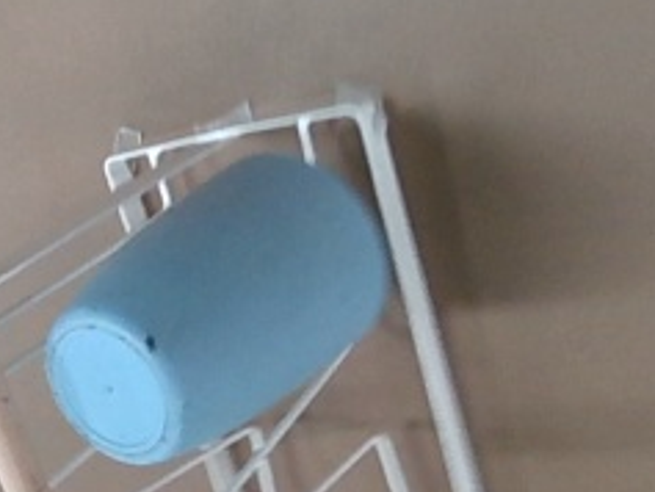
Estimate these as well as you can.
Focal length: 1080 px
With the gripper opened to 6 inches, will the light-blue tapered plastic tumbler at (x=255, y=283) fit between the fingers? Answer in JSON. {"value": true}
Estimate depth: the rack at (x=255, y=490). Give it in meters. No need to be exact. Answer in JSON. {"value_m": 0.54}
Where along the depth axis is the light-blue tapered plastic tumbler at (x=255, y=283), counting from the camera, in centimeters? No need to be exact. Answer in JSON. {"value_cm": 32}
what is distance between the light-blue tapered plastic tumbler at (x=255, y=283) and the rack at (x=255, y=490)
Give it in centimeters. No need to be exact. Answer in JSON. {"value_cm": 24}
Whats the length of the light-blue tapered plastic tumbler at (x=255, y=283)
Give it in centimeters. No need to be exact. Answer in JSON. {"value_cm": 12}
